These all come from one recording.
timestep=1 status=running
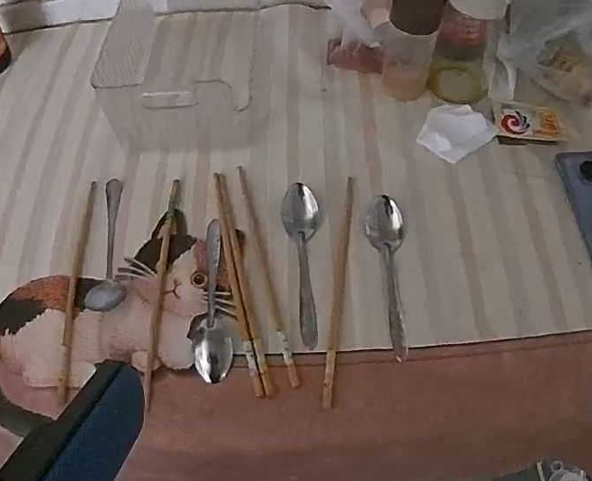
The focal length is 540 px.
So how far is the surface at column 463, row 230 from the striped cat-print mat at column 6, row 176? 49.8cm
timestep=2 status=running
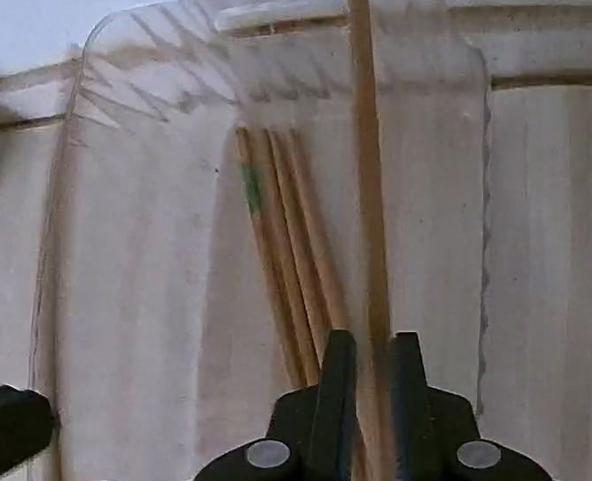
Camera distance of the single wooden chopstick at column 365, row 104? 13.3cm
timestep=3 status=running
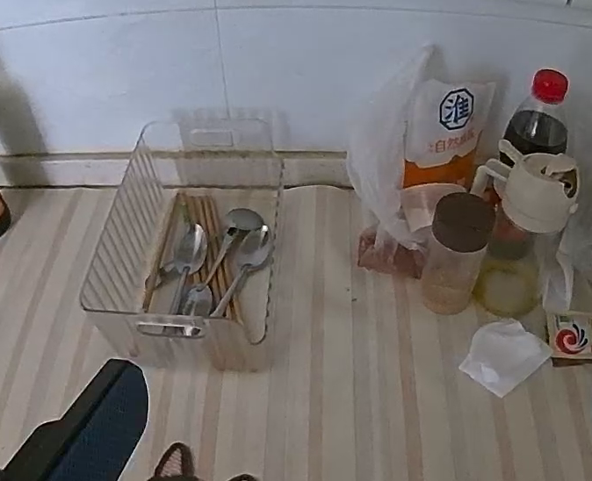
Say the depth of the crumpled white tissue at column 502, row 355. 46.6cm
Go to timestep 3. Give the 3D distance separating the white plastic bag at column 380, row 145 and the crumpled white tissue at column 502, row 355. 22.7cm
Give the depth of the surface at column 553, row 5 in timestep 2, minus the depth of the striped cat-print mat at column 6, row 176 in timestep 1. -37.7cm
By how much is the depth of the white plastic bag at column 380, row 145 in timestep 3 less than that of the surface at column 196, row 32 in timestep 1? 16.0cm
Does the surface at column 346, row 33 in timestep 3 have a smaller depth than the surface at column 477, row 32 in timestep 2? No
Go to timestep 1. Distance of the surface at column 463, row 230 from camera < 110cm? Yes
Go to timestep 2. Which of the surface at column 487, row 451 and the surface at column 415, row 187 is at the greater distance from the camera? The surface at column 415, row 187
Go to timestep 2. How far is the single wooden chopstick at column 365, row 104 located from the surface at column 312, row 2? 9.1cm
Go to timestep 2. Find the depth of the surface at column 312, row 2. 20.0cm
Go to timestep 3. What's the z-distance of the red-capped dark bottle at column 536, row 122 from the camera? 44.2cm
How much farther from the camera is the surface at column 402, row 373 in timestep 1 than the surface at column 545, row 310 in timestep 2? 22.8cm
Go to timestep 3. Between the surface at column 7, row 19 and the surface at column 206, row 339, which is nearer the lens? The surface at column 206, row 339
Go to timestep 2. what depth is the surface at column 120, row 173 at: 31.2cm
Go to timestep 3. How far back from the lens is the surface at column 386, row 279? 54.8cm
